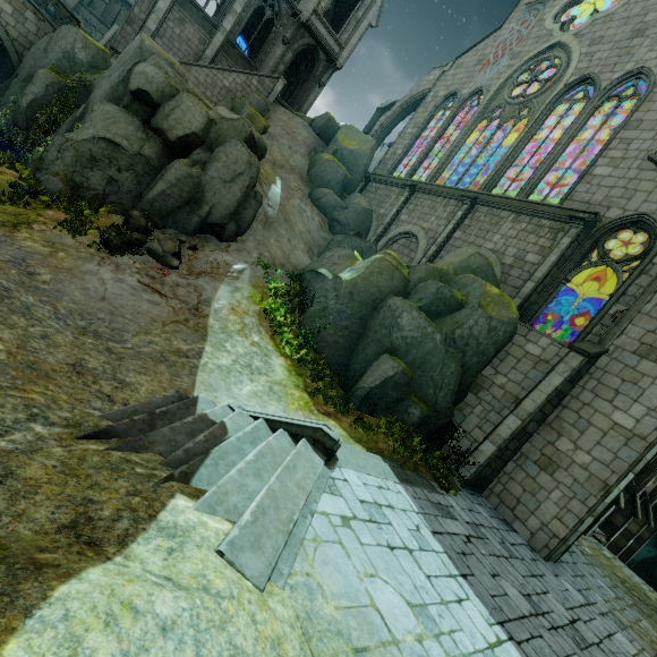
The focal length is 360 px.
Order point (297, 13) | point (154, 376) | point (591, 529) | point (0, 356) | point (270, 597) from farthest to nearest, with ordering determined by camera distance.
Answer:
point (297, 13) > point (591, 529) > point (154, 376) > point (0, 356) > point (270, 597)

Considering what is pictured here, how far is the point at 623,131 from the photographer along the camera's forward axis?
1503 cm

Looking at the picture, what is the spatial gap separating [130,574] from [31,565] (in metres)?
0.64

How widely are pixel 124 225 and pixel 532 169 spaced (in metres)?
32.0

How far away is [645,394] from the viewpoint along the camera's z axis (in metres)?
10.8

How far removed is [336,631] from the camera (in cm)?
369

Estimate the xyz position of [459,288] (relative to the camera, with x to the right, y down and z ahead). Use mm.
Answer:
(5061, -1531, 14068)

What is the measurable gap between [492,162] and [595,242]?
2080cm

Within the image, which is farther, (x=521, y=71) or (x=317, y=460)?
(x=521, y=71)

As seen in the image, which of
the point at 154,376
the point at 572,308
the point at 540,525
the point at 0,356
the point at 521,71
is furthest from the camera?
the point at 521,71

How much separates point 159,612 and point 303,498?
10.2 ft

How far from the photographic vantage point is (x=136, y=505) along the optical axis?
3.71m

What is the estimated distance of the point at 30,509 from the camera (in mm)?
3093

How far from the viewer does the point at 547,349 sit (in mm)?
12810

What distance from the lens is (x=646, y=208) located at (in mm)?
13149

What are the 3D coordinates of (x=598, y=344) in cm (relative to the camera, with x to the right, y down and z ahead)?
(903, 57, 1212)

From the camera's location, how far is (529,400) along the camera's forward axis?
39.2 ft

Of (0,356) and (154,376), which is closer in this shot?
(0,356)

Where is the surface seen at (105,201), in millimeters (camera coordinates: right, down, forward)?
(-8750, -4989, 14371)

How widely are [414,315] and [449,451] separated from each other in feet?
15.6

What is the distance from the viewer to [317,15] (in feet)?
86.1

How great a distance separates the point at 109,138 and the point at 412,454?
53.3 ft

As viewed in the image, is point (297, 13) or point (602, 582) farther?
point (297, 13)
